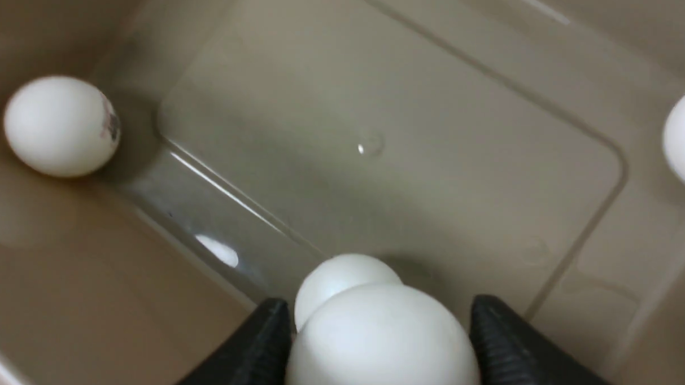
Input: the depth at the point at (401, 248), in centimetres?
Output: Somewhere near 22.2 cm.
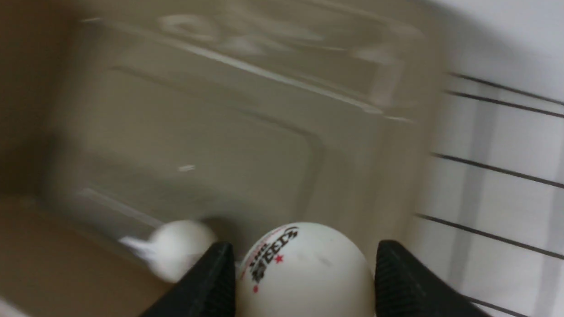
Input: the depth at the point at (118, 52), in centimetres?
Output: Somewhere near 35.5 cm.
